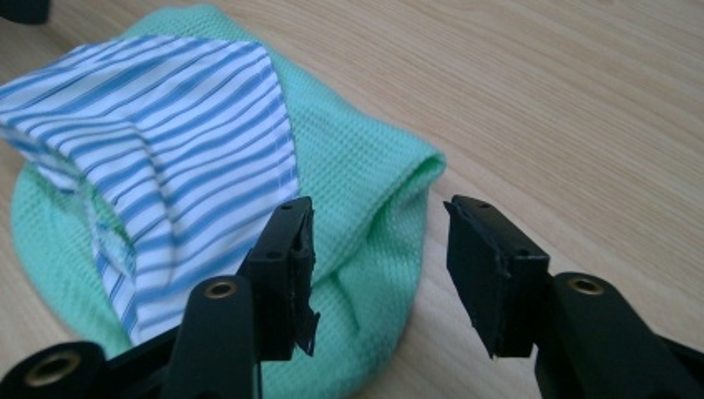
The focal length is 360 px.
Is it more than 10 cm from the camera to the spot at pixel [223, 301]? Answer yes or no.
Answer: No.
